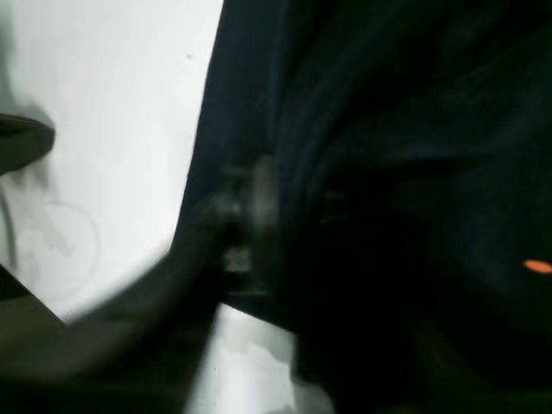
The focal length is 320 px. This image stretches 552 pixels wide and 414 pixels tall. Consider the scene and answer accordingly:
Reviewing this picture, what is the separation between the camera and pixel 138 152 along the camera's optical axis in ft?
0.756

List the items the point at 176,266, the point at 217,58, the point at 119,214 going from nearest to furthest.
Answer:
the point at 176,266
the point at 217,58
the point at 119,214

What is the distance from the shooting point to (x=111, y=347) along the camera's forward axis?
5.0 cm

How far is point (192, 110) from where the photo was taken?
0.208 meters

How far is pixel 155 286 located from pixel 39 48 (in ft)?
1.010

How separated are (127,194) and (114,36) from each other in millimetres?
115

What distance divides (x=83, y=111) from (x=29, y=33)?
0.099 m

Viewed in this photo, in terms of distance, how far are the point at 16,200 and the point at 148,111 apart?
178 millimetres

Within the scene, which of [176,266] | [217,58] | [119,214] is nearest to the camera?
[176,266]

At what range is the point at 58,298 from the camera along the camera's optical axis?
0.282 m

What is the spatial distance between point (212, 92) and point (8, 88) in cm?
24.3

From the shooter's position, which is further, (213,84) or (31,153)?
(31,153)

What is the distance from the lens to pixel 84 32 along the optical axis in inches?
9.70

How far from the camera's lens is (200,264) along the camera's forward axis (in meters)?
0.073

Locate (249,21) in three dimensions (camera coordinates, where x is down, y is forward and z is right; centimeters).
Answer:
(-9.7, 16.5, -1.4)

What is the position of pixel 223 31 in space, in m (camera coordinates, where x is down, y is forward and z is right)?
(-0.095, 0.172, -0.028)

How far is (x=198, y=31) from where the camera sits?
0.202 meters

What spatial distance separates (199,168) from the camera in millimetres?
180

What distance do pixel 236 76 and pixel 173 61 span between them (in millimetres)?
69

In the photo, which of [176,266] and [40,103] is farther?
[40,103]

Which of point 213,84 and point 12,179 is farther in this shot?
point 12,179

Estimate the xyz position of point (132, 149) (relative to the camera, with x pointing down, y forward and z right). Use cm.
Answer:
(-4.2, 23.3, -10.4)

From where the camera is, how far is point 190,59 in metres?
0.206
